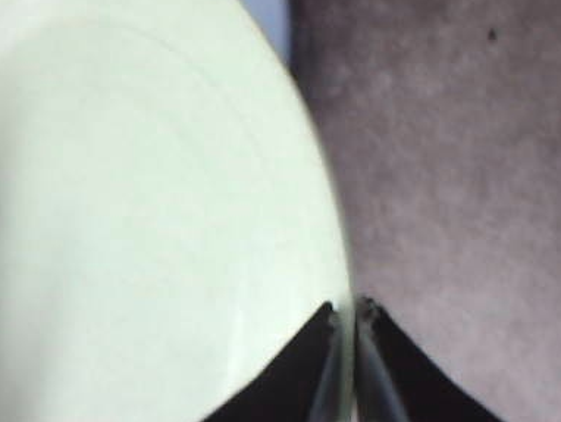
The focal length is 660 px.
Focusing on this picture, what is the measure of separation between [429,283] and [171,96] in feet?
0.606

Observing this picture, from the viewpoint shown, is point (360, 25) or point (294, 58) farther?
point (294, 58)

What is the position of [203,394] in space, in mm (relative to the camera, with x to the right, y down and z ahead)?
(-19, 47, 175)

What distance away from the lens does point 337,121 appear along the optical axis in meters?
0.328

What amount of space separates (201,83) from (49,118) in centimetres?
5.0

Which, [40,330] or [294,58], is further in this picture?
[294,58]

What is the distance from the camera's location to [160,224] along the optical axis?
172 mm

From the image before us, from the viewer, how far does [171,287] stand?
0.573 ft

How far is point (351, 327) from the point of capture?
0.120m

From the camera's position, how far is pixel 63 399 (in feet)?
0.645

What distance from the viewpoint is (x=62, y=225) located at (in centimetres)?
18.8

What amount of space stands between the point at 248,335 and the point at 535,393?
0.173 m

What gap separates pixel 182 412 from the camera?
17.9 cm

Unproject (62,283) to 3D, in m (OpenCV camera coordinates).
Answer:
(-0.059, 0.020, 0.192)

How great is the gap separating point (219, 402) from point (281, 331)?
0.028 m

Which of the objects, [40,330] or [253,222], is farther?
[40,330]

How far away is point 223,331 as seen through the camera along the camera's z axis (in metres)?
0.169

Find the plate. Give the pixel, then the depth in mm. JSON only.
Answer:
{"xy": [97, 178], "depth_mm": 179}
